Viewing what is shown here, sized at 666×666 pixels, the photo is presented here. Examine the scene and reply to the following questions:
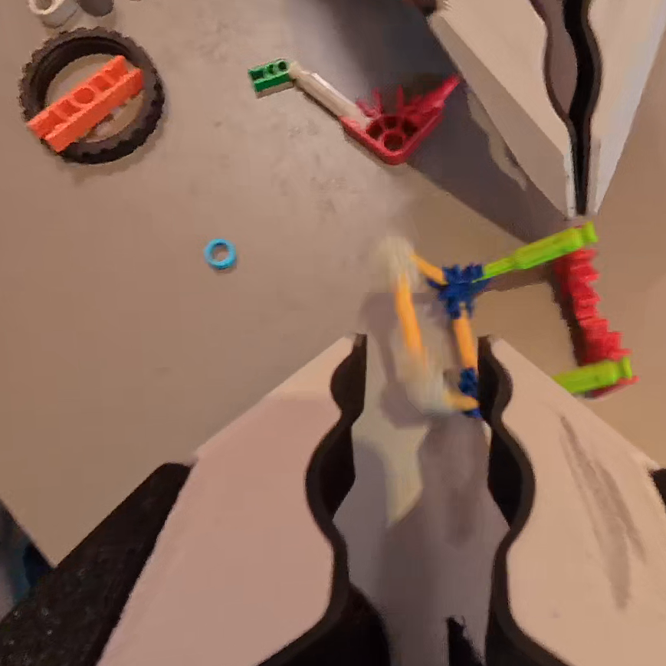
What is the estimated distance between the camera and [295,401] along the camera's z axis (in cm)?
11.1

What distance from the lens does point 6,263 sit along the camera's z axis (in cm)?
22.4

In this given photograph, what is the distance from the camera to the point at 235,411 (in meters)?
0.199

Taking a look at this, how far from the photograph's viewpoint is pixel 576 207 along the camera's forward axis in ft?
0.569

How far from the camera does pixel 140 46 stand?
0.238m
